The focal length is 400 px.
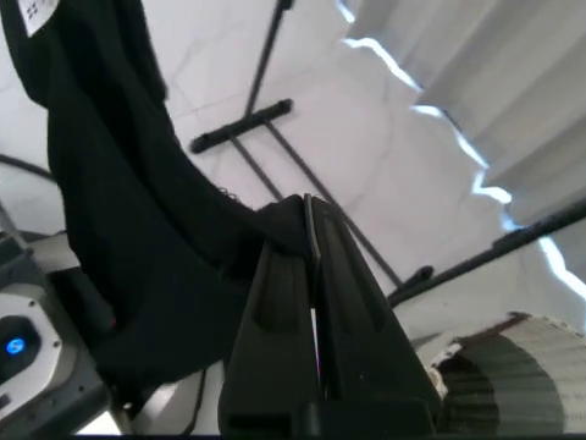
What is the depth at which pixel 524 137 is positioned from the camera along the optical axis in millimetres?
1404

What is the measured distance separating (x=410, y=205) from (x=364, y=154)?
0.240 metres

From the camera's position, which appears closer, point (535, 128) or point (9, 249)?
point (9, 249)

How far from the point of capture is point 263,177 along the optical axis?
1.241m

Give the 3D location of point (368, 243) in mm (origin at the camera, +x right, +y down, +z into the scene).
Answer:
(231, 74, 1251)

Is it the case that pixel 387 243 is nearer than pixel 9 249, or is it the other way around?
pixel 9 249

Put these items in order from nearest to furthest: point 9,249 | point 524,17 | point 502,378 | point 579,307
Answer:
point 9,249, point 502,378, point 524,17, point 579,307

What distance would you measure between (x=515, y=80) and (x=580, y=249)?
63.3cm

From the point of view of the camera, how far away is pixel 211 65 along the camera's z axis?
137.1 centimetres

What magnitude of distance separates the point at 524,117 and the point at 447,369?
89.3 centimetres

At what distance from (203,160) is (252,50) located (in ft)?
1.743

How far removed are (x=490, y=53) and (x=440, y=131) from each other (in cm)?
31.9

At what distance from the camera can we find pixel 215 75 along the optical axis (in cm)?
135.8

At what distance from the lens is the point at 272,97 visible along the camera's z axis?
1.394 m

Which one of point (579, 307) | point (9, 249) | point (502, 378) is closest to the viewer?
point (9, 249)

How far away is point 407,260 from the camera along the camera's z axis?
1.280m

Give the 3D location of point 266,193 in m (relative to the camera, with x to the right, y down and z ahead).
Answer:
(-0.084, -0.081, 1.220)

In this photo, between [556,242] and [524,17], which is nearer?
[524,17]

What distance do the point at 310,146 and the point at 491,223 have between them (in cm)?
71.4

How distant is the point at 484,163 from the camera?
1.565 m

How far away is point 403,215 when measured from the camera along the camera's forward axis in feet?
4.440

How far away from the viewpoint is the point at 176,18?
4.631ft

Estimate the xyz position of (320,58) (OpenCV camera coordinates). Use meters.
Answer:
(0.104, -0.635, 1.553)
